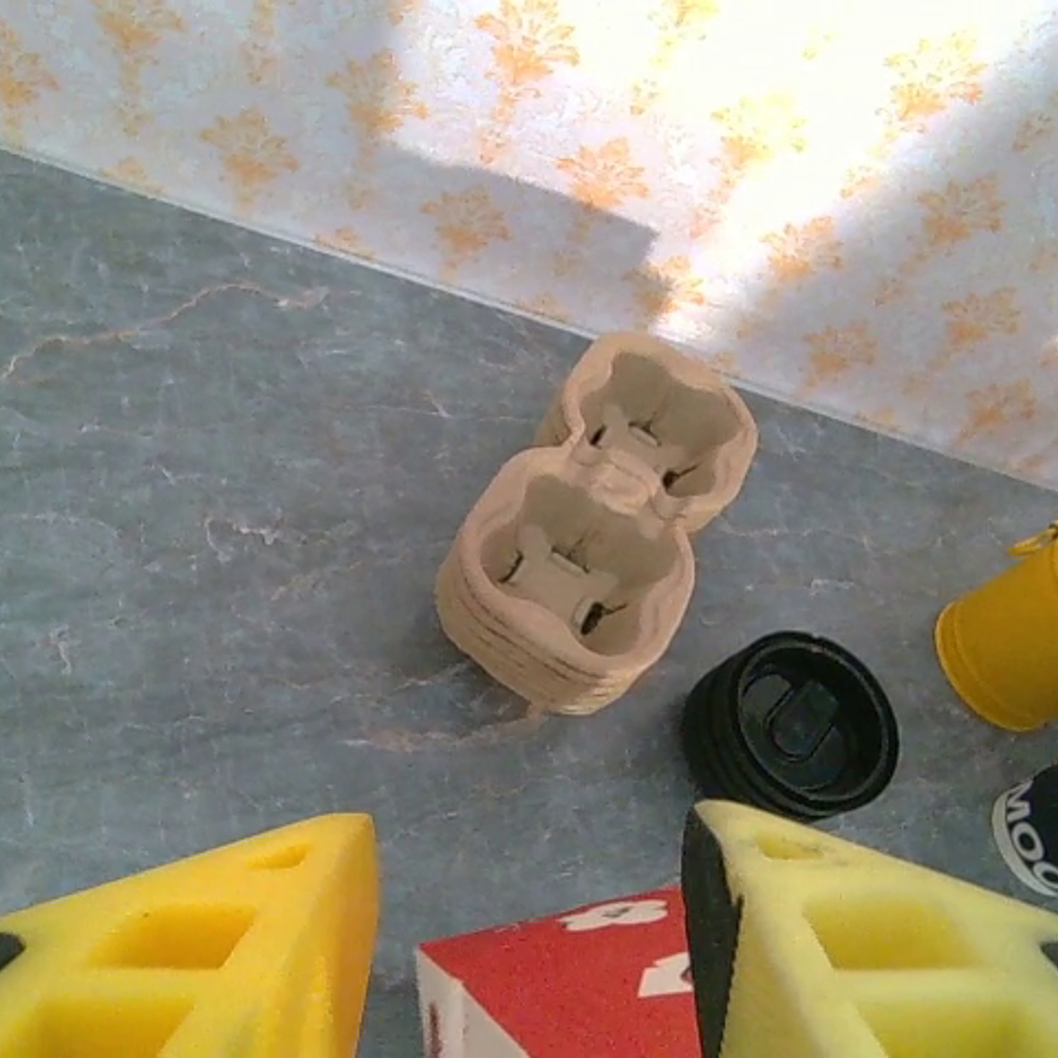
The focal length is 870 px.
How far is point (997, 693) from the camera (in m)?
0.528
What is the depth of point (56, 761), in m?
0.362
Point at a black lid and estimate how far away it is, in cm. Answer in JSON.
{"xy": [787, 726], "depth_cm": 42.9}
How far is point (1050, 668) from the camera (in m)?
0.496
